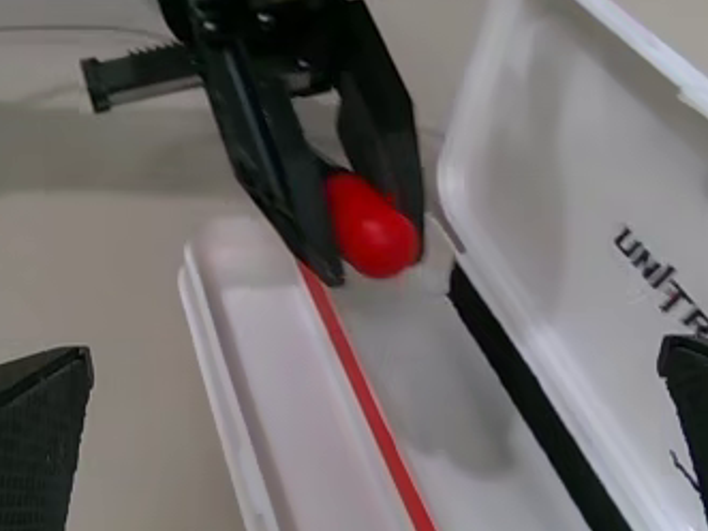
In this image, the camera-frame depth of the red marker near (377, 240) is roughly 202 millimetres.
